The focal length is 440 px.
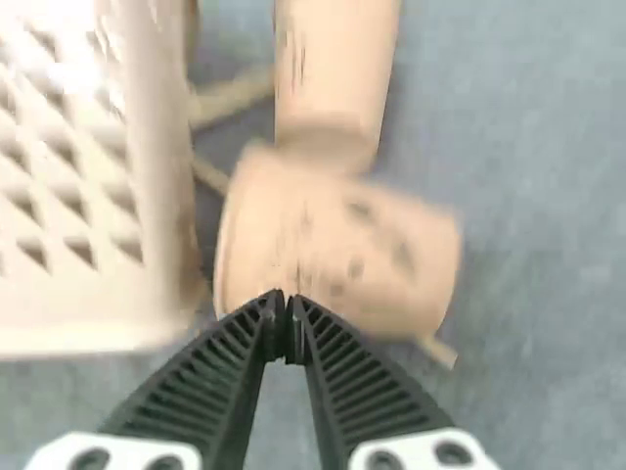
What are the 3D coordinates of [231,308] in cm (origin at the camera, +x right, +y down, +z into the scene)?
(-3.4, 2.8, 16.6)

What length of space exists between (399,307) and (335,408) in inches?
3.34

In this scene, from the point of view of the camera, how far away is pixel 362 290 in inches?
6.44

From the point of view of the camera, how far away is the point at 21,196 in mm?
144

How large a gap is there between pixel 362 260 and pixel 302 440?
0.291ft

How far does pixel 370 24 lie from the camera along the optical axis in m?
0.22

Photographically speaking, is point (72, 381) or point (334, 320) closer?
point (334, 320)

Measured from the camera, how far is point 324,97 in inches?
8.27

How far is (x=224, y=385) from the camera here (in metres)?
0.09

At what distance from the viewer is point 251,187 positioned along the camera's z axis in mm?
163

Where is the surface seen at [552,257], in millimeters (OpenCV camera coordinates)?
(122, 11, 235)

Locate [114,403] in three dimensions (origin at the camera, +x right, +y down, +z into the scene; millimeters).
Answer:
(-93, 75, 198)

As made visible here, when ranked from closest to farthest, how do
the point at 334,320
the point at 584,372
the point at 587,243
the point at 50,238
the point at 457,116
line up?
the point at 334,320 < the point at 50,238 < the point at 584,372 < the point at 587,243 < the point at 457,116

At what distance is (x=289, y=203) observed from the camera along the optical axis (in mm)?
164

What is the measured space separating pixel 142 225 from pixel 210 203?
0.298 ft

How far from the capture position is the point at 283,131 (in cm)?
21.9

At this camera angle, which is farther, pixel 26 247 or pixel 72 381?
pixel 72 381

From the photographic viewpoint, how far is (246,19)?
306 millimetres

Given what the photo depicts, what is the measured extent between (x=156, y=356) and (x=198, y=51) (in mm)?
197

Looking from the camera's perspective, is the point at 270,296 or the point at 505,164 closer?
the point at 270,296

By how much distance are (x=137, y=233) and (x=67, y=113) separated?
0.04 m

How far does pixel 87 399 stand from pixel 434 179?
0.21 meters

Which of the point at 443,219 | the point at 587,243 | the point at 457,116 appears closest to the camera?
the point at 443,219
